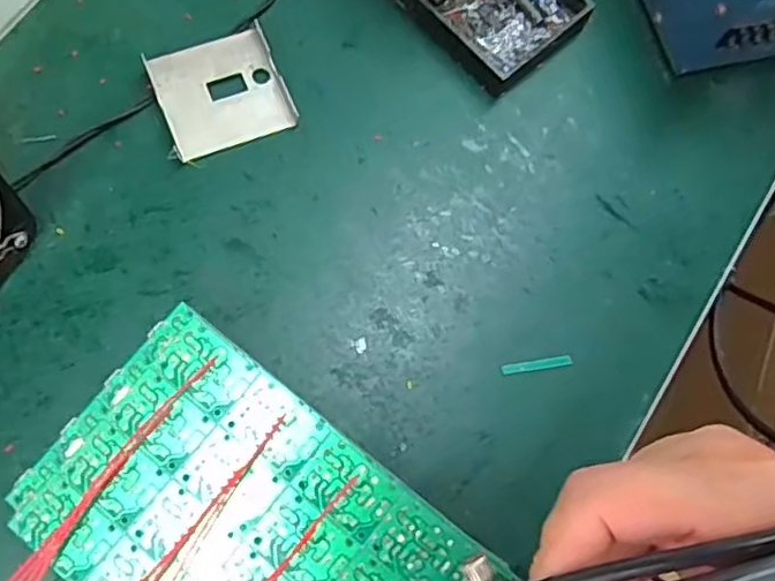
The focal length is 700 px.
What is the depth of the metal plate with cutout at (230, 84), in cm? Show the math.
Opposite edges: (161, 115), (280, 74)
Physical size ≈ 6.9 cm
Size in the image = √((280 − 161)² + (115 − 74)²) = 126 px
Depth = focal length × physical size ÷ size in the image = 700 × 6.9 ÷ 126 = 38.3 cm
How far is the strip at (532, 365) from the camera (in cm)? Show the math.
Opposite edges: (500, 371), (573, 360)
Physical size ≈ 3.7 cm
Size in the image = √((573 − 500)² + (371 − 360)²) = 74 px
Depth = focal length × physical size ÷ size in the image = 700 × 3.7 ÷ 74 = 35.0 cm
